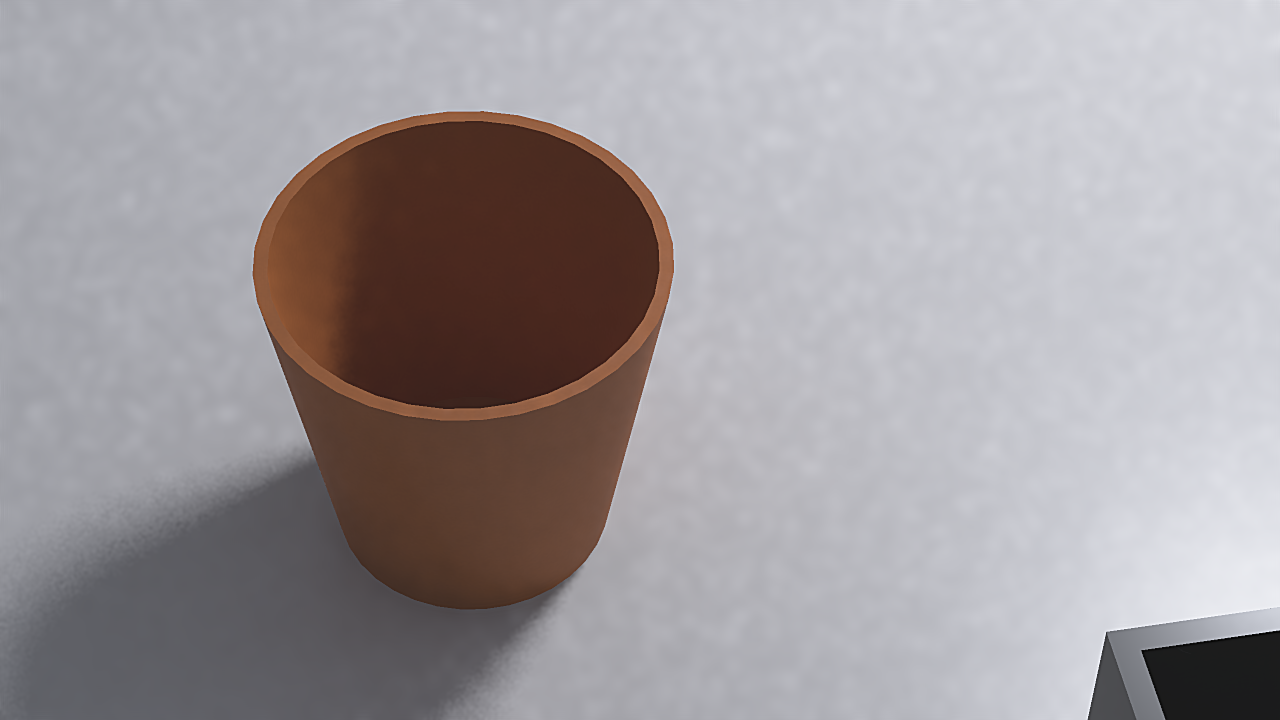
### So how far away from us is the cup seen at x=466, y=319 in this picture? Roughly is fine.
28 inches

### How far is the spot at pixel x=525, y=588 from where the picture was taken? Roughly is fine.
27 inches

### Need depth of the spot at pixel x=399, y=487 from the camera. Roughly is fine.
25 inches

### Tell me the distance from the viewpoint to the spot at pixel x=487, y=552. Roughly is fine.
26 inches

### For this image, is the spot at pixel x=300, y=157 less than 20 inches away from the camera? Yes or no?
no

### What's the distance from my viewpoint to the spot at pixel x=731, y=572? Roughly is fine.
27 inches

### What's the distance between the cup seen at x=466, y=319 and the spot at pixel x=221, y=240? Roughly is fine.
3 inches

